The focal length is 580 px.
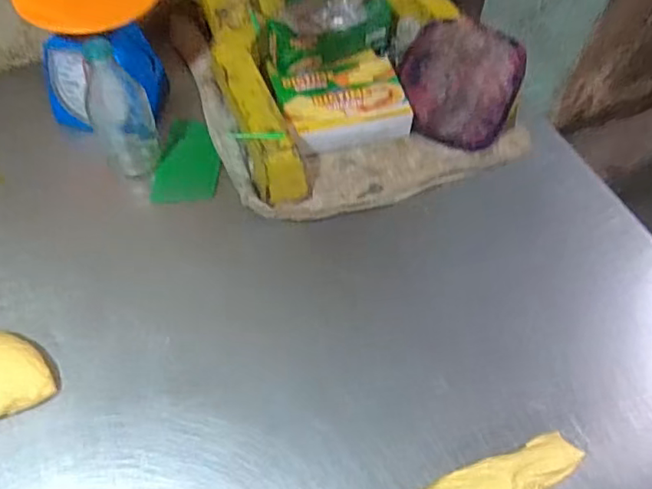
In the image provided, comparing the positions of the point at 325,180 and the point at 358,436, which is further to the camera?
the point at 325,180

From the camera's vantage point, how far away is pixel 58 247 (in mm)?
657

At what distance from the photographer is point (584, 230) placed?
678 millimetres

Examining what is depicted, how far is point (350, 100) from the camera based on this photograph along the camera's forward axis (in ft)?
2.35

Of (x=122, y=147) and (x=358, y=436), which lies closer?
(x=358, y=436)

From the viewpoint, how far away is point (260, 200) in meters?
0.66

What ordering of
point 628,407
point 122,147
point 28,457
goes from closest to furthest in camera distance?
point 28,457 → point 628,407 → point 122,147

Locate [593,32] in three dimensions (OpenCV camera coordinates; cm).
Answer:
(62.9, -49.9, 135.6)

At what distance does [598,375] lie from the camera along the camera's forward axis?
59.0cm

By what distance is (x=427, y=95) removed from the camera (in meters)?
0.74

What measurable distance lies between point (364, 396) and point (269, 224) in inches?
8.78

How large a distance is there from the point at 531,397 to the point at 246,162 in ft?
1.34

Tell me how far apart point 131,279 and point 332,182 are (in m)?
0.26

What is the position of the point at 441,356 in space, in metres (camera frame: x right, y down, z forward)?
(0.119, 0.115, 0.595)

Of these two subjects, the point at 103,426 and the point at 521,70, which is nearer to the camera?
the point at 103,426

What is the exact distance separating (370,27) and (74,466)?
23.88 inches

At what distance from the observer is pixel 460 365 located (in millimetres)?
591

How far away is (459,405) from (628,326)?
213mm

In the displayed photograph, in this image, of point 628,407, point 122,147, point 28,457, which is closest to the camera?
point 28,457

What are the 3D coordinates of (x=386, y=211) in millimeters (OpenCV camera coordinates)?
(71, -39, 680)

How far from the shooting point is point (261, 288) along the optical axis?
62.1 cm

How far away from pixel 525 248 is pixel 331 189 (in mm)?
237

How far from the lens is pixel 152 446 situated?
534 millimetres
